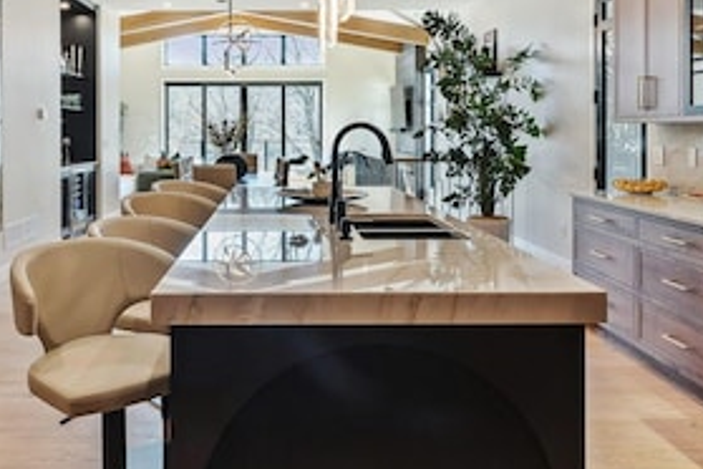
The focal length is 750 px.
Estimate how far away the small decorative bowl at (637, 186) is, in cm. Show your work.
Endpoints: (614, 187), (667, 187)
Physical size ≈ 31.5 cm
Size in the image = 667 − 614 = 53 px
Depth = focal length × physical size ÷ size in the image = 750 × 31.5 ÷ 53 = 445.8 cm
